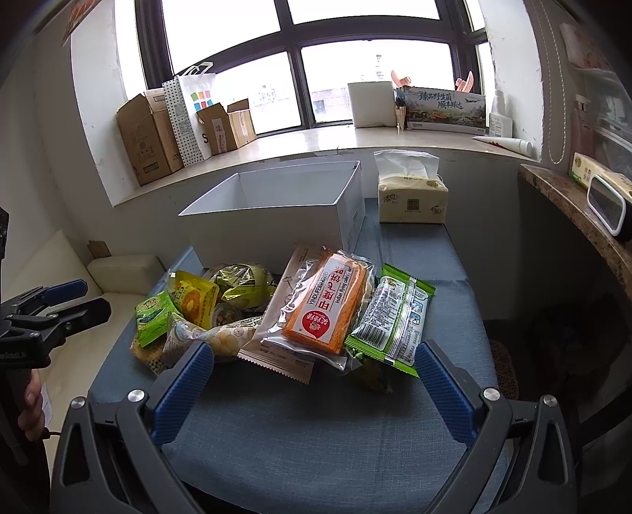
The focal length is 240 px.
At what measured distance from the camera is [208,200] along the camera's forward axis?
44.8 centimetres

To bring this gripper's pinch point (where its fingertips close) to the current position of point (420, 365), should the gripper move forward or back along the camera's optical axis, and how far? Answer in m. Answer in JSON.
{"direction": "back", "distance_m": 0.029}

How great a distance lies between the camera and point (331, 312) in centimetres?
23.8

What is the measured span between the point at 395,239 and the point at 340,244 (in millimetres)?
148

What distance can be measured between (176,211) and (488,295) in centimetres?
109.0

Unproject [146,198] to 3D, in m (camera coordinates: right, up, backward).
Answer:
(-0.581, 0.265, -0.681)

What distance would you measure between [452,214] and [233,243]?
521 millimetres

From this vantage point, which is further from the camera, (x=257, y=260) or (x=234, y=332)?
(x=257, y=260)

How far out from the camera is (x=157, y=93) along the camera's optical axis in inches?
24.47

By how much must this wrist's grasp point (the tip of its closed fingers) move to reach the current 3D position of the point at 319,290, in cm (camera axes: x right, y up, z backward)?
(0.8, 1.9, -12.7)

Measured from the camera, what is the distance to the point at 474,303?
0.277m

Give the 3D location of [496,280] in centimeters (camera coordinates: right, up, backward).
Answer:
(59.9, -2.1, -62.1)

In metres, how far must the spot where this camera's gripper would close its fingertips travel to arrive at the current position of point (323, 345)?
0.089

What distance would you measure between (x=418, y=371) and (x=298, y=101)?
113.4 centimetres

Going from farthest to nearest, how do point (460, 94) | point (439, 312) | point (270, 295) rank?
point (460, 94) > point (270, 295) > point (439, 312)

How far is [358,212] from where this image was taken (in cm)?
41.8

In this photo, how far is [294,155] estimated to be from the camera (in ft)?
1.748

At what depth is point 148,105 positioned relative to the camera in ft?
1.985

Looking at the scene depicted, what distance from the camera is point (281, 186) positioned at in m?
0.511

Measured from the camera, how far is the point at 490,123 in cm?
49.8

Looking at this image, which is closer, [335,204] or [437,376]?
[437,376]

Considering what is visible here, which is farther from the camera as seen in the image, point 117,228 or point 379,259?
point 117,228

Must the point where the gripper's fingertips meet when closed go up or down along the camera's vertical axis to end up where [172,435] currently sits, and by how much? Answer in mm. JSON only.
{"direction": "down", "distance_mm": 20}

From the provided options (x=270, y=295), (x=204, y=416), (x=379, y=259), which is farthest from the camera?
(x=379, y=259)

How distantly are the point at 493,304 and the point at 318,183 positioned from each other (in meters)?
0.735

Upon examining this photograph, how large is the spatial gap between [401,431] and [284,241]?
0.924 ft

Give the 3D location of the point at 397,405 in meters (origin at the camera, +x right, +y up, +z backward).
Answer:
(0.085, -0.130, -0.204)
